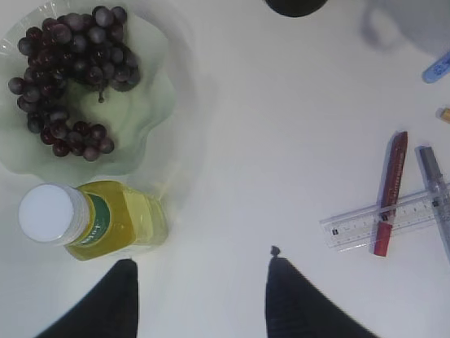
Measured sideways from the fingers, the position of the wavy-edged light green plate located at 161,98 is 4.1 cm left.
The sideways correction needed to align the end effector with the red glue pen located at 389,191 is 19.5 cm right.
The photo places the silver-blue glitter glue pen located at 438,191 at a depth of 40.6 cm.
The forward distance from the fingertips along the approach axis to the white cap located at 84,225 is 14.0 cm.
